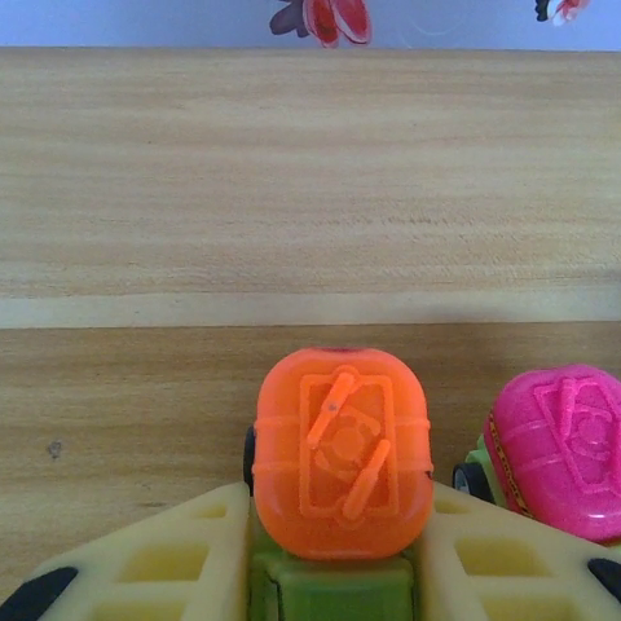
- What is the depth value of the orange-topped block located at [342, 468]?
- Estimated at 2.8 in.
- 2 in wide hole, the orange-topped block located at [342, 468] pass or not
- yes
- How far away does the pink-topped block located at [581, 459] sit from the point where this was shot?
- Somewhere near 3.2 in.
